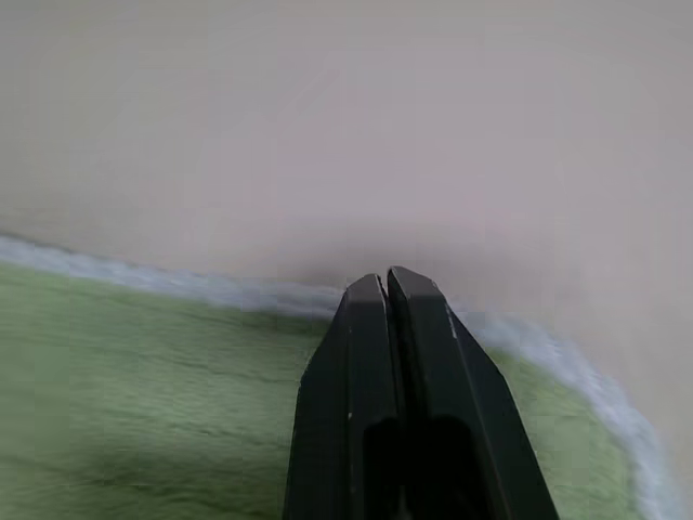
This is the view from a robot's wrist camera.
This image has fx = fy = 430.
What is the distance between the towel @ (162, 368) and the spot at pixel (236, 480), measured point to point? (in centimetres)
About 3.1 cm, straight-line.
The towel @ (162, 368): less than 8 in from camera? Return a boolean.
True
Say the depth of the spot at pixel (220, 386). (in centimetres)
9.8 cm or so.
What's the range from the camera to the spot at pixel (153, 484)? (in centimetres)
9.0 cm from the camera.
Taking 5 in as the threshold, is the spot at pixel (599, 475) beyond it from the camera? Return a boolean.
False
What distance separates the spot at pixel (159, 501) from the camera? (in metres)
About 0.089 m.
